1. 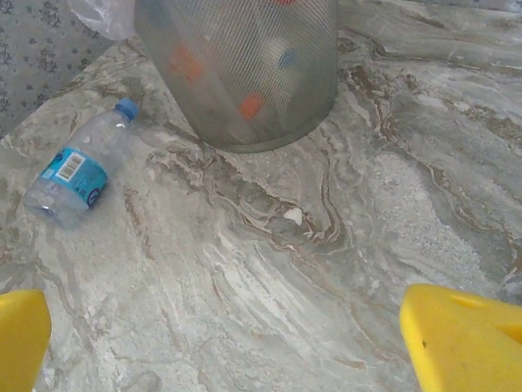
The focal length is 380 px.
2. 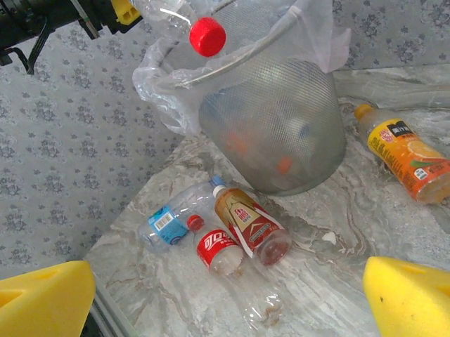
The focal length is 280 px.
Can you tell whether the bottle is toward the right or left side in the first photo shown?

Left.

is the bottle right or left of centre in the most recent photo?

Right.

